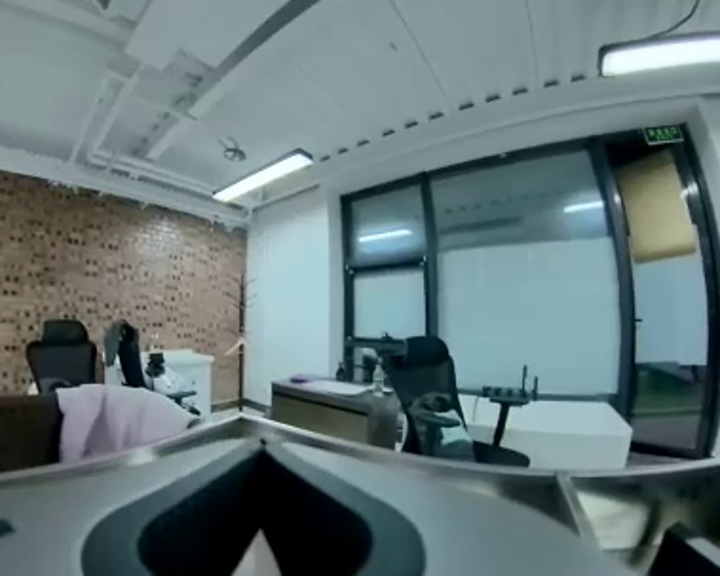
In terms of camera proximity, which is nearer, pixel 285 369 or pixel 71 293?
pixel 71 293

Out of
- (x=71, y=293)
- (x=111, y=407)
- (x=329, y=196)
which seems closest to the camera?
(x=111, y=407)

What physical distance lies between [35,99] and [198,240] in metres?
2.41

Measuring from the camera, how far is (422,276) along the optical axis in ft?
9.50

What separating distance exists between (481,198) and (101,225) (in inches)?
152.83

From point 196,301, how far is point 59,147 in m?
2.40

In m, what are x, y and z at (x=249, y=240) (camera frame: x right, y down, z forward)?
(-1.520, -0.688, 3.811)

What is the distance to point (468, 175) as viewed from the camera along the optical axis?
280.8 centimetres

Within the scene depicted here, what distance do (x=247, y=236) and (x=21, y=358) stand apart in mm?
3205

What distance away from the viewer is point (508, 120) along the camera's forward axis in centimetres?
225.3

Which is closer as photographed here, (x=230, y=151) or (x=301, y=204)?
(x=230, y=151)

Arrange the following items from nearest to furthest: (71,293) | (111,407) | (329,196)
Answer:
(111,407) < (71,293) < (329,196)

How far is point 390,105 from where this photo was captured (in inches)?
90.93

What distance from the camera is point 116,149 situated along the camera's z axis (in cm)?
207.9

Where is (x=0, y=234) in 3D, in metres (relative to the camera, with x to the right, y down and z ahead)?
(-3.216, -0.553, 1.297)

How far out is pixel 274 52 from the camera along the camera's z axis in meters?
1.40

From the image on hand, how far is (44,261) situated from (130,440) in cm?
300.4

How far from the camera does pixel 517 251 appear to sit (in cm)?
255.6

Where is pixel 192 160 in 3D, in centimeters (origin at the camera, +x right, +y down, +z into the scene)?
(-174.0, -143.9, 262.2)

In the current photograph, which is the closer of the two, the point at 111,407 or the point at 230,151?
the point at 111,407

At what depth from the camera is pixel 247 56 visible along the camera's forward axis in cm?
138.7

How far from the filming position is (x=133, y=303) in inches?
98.32

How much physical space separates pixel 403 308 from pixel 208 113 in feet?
8.43
